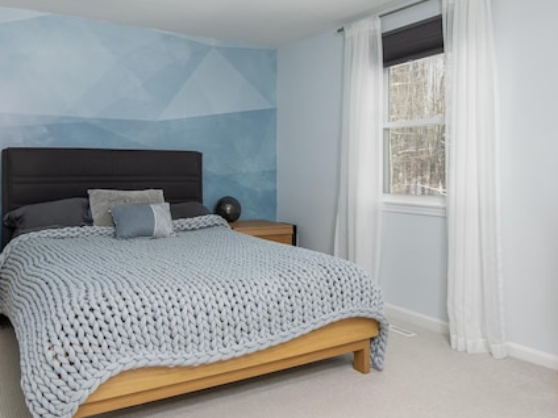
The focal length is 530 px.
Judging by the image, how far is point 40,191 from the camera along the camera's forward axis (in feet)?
13.4

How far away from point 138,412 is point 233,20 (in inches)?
128

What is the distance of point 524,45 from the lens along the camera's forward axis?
3.29 meters

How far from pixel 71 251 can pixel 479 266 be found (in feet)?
8.42

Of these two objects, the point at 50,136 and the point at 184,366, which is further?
the point at 50,136

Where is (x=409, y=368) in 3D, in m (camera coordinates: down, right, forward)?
(0.92, 0.75, 3.15)

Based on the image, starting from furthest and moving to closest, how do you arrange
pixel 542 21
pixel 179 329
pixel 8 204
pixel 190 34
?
pixel 190 34, pixel 8 204, pixel 542 21, pixel 179 329

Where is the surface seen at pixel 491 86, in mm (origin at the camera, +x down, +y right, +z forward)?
(-778, 1333, 3422)

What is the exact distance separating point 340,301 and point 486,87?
1.70 metres

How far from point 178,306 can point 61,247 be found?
1.32 metres

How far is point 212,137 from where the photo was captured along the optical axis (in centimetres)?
515

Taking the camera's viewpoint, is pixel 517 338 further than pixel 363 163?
No

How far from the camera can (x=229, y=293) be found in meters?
2.51

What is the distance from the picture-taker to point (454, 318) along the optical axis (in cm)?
356

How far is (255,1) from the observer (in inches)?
157

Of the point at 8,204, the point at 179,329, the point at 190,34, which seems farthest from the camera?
the point at 190,34

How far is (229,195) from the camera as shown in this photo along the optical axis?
5300 millimetres

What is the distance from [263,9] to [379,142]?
1.40 meters

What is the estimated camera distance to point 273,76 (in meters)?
5.52

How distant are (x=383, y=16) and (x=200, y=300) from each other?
2.92 metres

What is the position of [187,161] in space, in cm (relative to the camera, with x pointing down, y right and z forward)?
(-44, -85, 482)

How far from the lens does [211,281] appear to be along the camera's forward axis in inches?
99.7

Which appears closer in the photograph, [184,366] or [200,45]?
[184,366]
